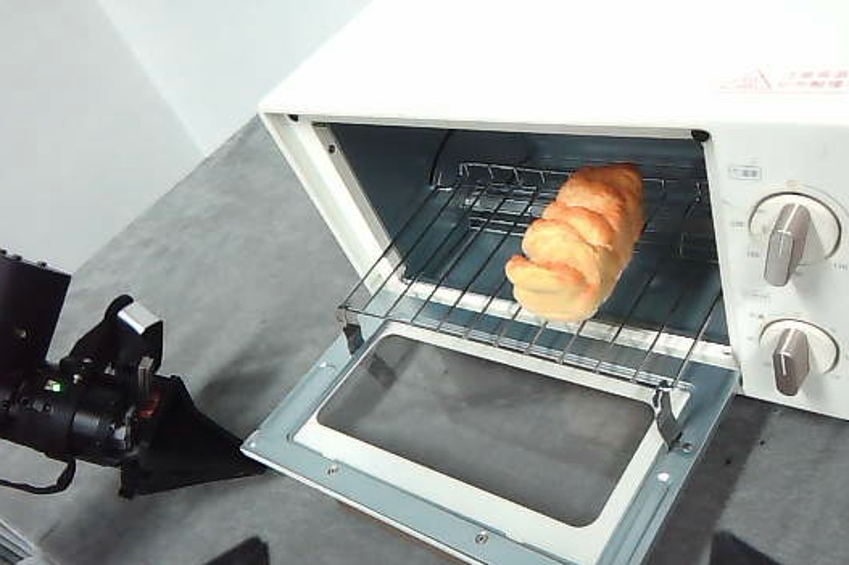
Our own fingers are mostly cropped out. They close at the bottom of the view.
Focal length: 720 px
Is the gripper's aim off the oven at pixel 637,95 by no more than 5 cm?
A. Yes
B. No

B.

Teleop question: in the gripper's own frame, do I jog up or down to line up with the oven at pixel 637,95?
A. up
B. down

A.

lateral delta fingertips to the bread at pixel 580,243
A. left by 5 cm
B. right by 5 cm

B.

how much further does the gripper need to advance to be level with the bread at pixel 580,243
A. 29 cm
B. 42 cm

A.

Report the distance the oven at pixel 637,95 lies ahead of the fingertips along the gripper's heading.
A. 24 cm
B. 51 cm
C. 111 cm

A.

